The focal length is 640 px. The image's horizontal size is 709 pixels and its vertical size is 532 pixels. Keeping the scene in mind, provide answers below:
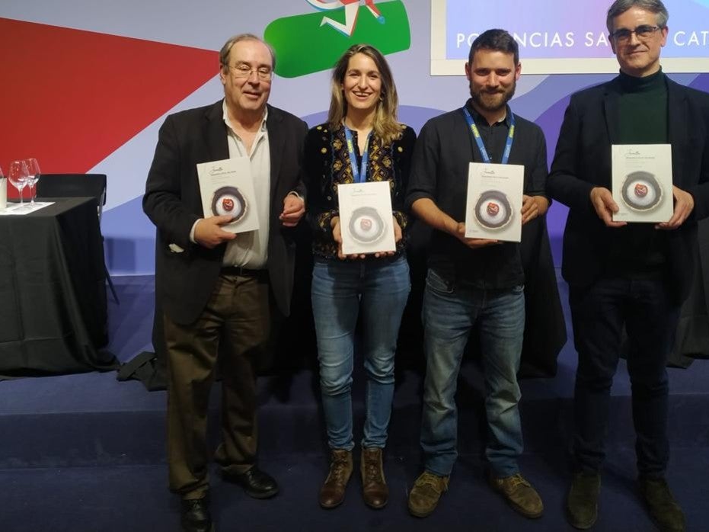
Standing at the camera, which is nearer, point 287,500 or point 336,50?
point 287,500

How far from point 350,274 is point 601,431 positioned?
103 centimetres

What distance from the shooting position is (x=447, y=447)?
7.37 ft

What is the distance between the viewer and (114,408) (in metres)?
2.65

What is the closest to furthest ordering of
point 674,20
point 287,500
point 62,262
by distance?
1. point 287,500
2. point 62,262
3. point 674,20

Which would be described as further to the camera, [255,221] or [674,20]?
[674,20]

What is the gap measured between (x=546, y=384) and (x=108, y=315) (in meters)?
2.46

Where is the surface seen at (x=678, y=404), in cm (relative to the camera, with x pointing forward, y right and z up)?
(264, 136, -58)

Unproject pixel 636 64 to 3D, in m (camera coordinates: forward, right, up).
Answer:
(1.79, 0.80, 0.57)

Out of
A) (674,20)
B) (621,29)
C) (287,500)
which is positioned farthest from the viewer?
(674,20)

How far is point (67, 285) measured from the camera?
9.51 feet

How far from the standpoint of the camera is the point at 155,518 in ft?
7.52

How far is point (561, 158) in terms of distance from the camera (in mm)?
2000

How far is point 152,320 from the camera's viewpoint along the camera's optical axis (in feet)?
12.1

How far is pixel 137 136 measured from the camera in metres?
4.45

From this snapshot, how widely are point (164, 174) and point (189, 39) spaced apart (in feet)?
8.77

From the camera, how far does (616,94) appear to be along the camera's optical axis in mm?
1893

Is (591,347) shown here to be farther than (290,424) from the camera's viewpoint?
No

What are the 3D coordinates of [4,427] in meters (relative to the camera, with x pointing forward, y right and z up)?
(2.63, -1.41, -0.65)

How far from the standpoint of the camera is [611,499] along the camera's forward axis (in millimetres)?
2310

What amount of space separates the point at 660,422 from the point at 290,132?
5.10 feet

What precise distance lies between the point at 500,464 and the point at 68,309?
2.00 meters

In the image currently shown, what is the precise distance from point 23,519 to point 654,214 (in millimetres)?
2344
